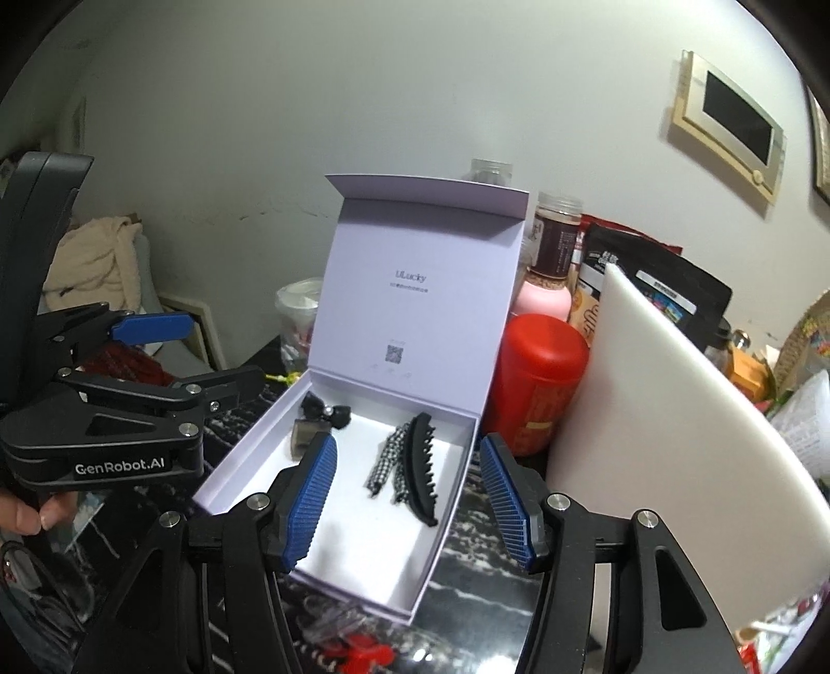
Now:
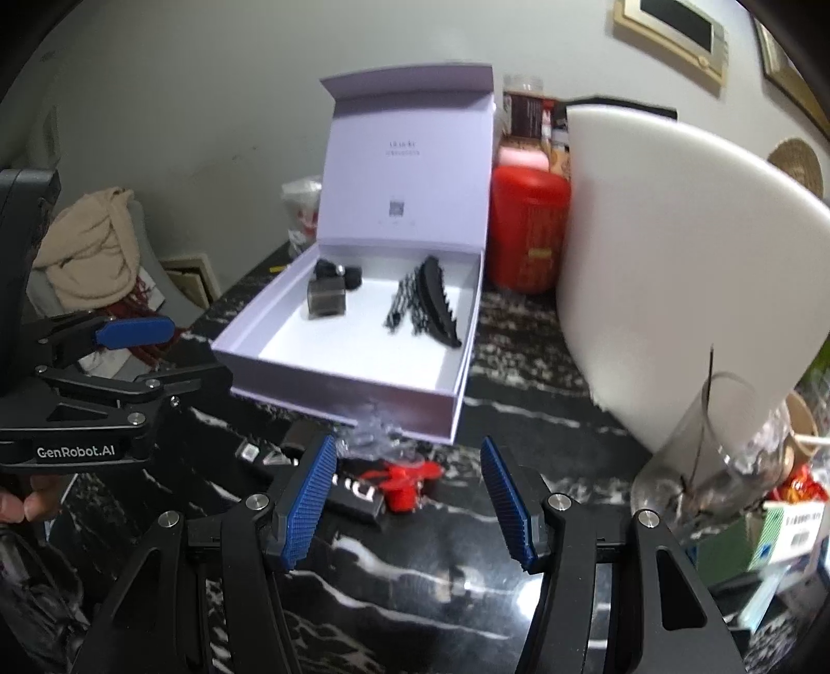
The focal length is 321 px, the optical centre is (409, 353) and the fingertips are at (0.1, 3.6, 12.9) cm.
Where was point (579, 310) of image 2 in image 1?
[567, 484]
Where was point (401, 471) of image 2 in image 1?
[359, 654]
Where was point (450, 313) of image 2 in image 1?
[431, 489]
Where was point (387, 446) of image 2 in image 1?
[350, 621]
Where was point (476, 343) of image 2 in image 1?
[454, 521]
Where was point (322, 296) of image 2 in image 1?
[308, 430]
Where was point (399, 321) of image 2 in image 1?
[379, 488]
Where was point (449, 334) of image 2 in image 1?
[427, 513]
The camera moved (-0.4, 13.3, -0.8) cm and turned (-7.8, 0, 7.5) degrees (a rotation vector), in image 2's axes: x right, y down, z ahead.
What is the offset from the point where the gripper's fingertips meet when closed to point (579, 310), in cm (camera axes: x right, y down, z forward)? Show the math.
In image 1: (567, 484)
Lens distortion: too large to triangulate
Depth by eye ≈ 28.9 cm
Right of the camera ≈ 17.1 cm
Down from the camera ≈ -4.3 cm
Offset = (right, down, depth) - fingertips = (17.1, -4.3, 28.9) - (0.1, 3.6, 12.9) = (17.0, -7.9, 16.0) cm
Would closing now pinch that exact spot? no
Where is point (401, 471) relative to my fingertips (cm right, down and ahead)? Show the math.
In image 1: (359, 654)
Lens distortion: too large to triangulate
Depth by eye ≈ 19.8 cm
Right of the camera ≈ -0.5 cm
Down from the camera ≈ 7.6 cm
Offset = (right, down, depth) - fingertips = (-0.5, 7.6, 19.8) - (0.1, 3.6, 12.9) = (-0.6, 4.0, 6.9) cm
Would closing now pinch that exact spot? no
